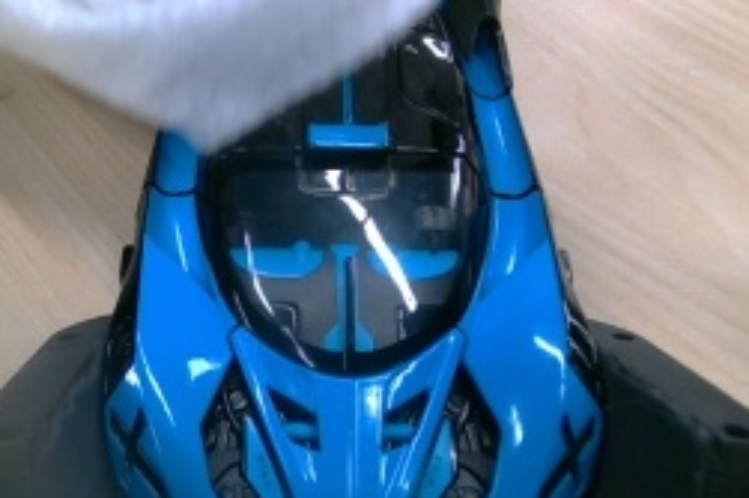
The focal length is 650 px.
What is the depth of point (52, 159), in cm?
13.8
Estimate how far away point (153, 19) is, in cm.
9.2
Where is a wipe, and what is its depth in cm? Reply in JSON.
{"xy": [201, 46], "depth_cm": 9.3}
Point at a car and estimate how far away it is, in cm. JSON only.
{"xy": [356, 418], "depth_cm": 8.4}
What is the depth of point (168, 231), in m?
0.087
